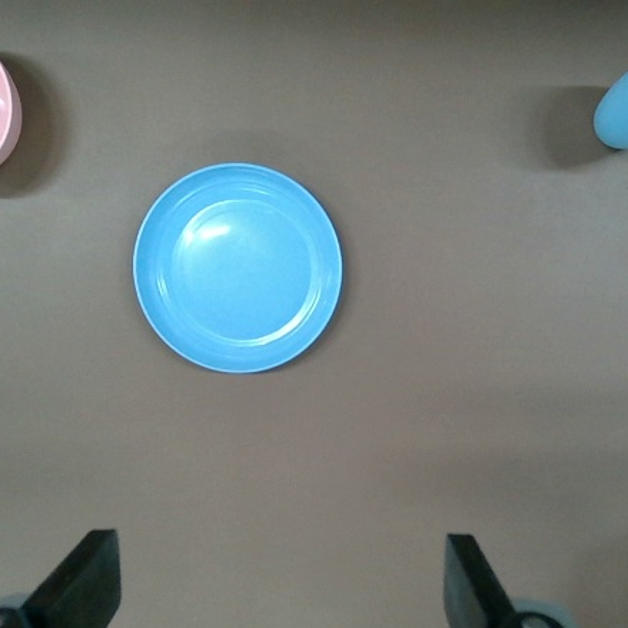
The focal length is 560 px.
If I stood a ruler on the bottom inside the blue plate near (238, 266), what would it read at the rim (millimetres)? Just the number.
14
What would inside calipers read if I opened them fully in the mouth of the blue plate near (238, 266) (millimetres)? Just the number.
185
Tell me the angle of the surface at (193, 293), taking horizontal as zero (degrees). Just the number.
3
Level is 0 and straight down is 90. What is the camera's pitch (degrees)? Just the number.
86
